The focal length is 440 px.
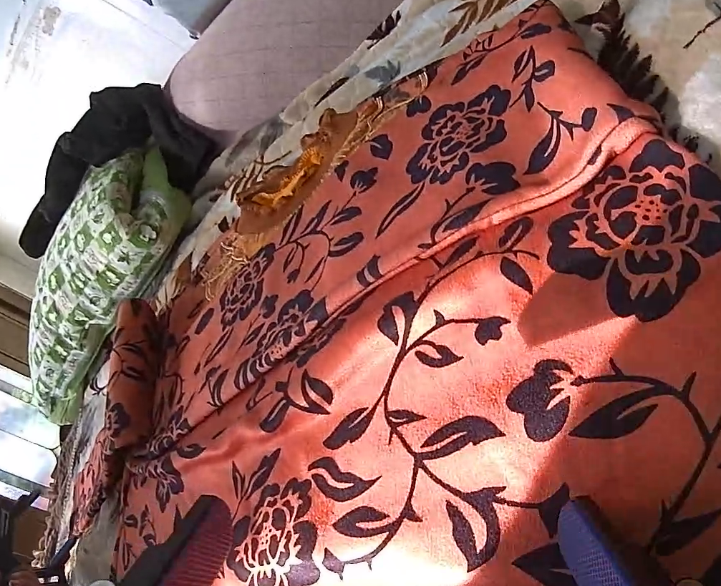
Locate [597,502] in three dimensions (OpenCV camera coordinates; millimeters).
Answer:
(66, 56, 98)

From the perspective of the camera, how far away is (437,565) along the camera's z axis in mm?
120

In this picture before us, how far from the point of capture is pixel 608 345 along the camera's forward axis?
0.122 meters

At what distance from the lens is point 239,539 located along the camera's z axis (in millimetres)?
197

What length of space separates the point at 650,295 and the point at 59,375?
805 mm

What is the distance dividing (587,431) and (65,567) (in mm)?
668

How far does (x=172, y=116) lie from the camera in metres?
0.582

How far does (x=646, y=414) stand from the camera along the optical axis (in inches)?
3.97

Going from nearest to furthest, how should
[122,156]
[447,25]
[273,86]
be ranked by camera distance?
1. [447,25]
2. [273,86]
3. [122,156]

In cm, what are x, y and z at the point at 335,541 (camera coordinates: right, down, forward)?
(-1.1, 9.6, 15.2)

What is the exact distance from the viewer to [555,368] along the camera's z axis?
132mm

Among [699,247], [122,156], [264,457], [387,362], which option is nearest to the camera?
[699,247]

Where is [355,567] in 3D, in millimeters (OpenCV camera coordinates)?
(-3, 101, 140)

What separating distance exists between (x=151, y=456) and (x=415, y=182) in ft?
0.997

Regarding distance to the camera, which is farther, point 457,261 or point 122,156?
point 122,156

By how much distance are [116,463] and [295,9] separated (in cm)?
55.1

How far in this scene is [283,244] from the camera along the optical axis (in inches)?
13.00

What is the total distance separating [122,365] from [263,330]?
0.192 meters

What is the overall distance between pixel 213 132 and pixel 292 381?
487 mm

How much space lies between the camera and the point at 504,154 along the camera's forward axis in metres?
0.201

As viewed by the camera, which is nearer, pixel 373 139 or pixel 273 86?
pixel 373 139

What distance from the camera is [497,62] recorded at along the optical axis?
0.238m

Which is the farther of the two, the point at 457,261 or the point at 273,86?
the point at 273,86
